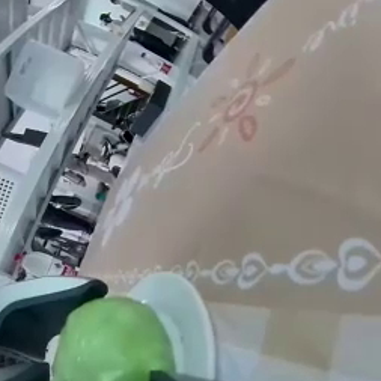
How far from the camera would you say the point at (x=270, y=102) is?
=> Around 18.4 cm
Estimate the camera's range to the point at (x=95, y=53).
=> Around 182.8 cm
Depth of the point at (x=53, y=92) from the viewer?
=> Around 76.8 cm
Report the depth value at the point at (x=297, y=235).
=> Around 11.2 cm
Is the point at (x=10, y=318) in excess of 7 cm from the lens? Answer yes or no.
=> Yes
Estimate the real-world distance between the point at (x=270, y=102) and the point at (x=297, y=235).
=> Around 11.2 cm
